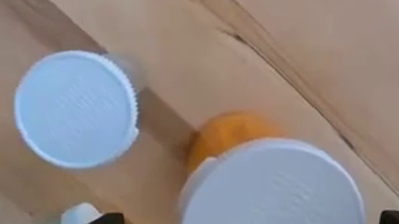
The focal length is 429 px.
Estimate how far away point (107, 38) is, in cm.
14.8
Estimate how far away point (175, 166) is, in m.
0.162
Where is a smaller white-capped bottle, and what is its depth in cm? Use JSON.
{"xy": [78, 109], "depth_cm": 9.5}
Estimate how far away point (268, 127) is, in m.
0.158
